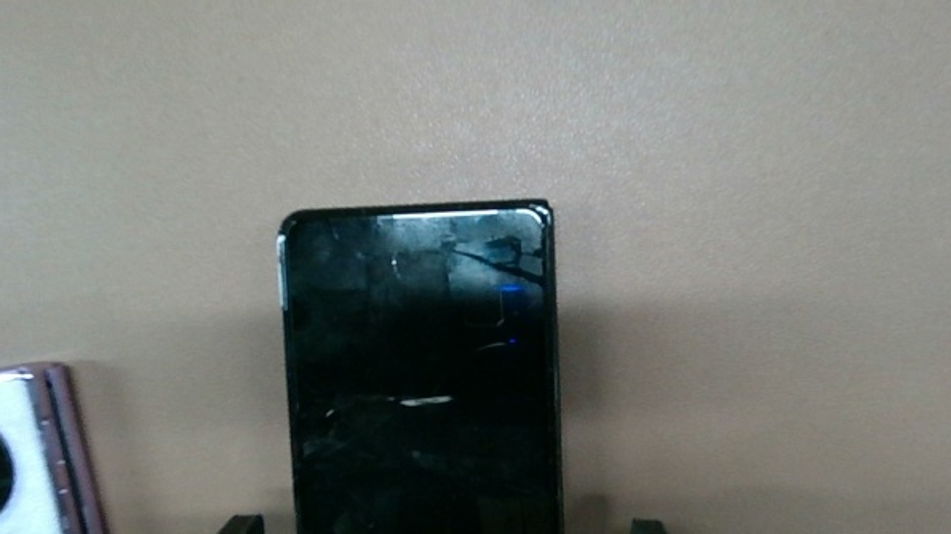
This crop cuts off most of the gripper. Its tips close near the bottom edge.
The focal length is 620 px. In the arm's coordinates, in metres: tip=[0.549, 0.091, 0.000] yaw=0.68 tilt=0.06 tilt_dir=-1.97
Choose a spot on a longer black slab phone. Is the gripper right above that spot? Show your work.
Longer black slab phone: at (421, 322)
Spot straight below the gripper: (448, 532)
Gap right in the picture ~ -0.005 m
Gap up in the picture ~ 0.057 m
Picture right, in the arm's axes = (cos(yaw), sin(yaw)) = (cos(0.68), sin(0.68)) = (0.778, 0.629)
Picture up, in the arm's axes = (-sin(yaw), cos(yaw)) = (-0.629, 0.778)
Move = gap right * picture right + gap up * picture up = -0.005 * (0.778, 0.629) + 0.057 * (-0.629, 0.778) = (-0.040, 0.041) m
Goal = tip + move = (0.549, 0.091) + (-0.040, 0.041) = (0.509, 0.132) m
Length of the move = sqrt((-0.040)**2 + 0.041**2) = 0.057 m
Lined up (within 0.02 m)? 0.057 >= 0.02, so no
